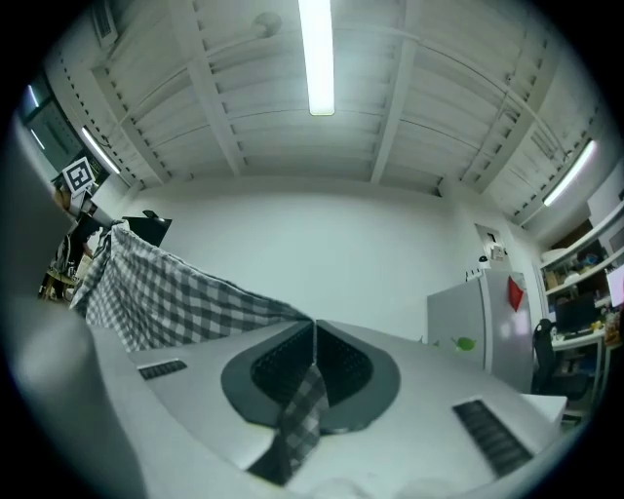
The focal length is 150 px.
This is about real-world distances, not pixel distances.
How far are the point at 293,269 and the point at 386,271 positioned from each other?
707 mm

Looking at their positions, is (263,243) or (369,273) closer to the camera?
(369,273)

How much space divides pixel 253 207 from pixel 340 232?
35.52 inches

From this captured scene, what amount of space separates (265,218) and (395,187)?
1.443 metres

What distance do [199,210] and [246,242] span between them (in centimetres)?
90.3

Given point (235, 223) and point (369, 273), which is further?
point (235, 223)

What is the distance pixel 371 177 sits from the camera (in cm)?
145.0

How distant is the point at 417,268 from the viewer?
103.9cm

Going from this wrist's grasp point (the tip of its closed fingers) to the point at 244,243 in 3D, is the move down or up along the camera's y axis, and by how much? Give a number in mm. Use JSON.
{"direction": "up", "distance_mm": 97}

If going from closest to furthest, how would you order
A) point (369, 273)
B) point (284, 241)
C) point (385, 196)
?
point (369, 273) < point (284, 241) < point (385, 196)

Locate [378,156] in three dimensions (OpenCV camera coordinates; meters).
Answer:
(0.633, -0.893, 1.224)

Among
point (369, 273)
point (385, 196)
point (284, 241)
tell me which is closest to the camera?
point (369, 273)

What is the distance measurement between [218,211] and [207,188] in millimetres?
597

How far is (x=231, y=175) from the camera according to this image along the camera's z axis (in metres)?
1.715

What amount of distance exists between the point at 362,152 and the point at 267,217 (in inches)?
47.78

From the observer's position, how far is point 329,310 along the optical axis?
94.6cm

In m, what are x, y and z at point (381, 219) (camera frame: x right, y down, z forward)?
(0.627, -0.262, 1.269)

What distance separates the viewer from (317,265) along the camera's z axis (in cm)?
109.7

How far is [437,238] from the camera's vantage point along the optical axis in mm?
1157

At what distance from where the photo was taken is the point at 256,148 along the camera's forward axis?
1487 millimetres

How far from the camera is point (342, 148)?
1383mm

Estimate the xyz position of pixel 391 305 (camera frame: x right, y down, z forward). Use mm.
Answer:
(551, 406, 931)

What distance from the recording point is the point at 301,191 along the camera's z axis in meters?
1.474

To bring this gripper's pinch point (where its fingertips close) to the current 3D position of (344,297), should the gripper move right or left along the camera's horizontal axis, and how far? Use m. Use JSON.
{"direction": "right", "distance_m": 0.223}

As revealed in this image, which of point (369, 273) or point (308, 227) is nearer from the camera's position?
point (369, 273)

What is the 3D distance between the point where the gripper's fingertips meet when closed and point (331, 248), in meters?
1.066

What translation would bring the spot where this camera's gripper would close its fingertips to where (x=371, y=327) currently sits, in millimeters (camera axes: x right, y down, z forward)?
(397, 480, 766)
